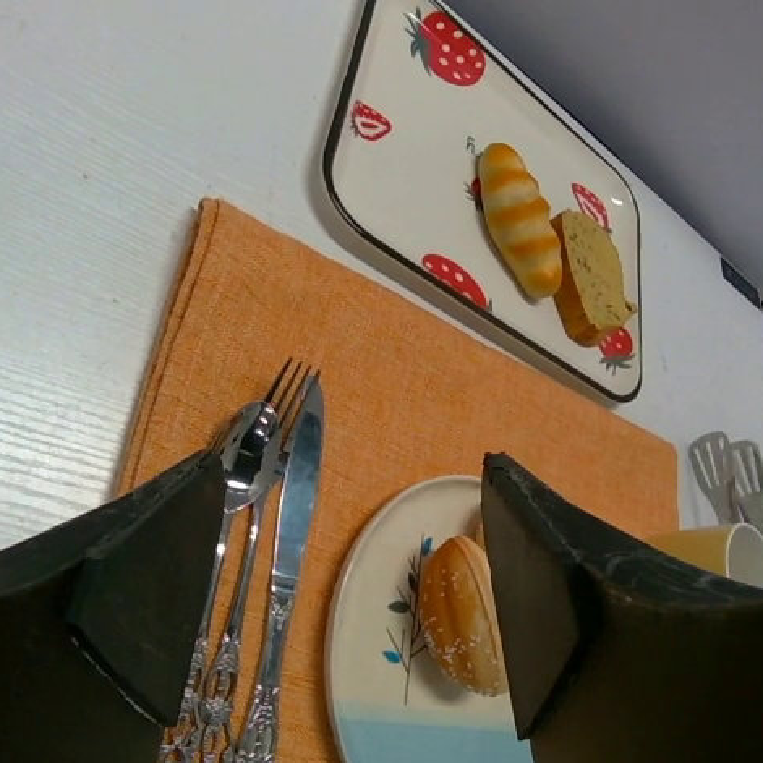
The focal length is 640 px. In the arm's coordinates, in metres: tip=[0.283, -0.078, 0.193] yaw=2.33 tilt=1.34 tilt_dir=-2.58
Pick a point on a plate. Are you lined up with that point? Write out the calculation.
Plate: at (405, 720)
Going straight down, the gripper lands at: (110, 549)
Error right in the image ≈ 0.163 m
Error up in the image ≈ -0.074 m
Image right, in the arm's axes = (cos(yaw), sin(yaw)) = (cos(2.33), sin(2.33)) = (-0.688, 0.725)
Image up, in the arm's axes = (-sin(yaw), cos(yaw)) = (-0.725, -0.688)
Move = error right × image right + error up × image up = 0.163 × (-0.688, 0.725) + (-0.074) × (-0.725, -0.688) = (-0.058, 0.169) m
Target = tip + move = (0.283, -0.078) + (-0.058, 0.169) = (0.225, 0.091) m
Distance to move = √((-0.058)² + 0.169²) = 0.179 m
Lined up (within 0.02 m)? 0.179 ≥ 0.02, so no
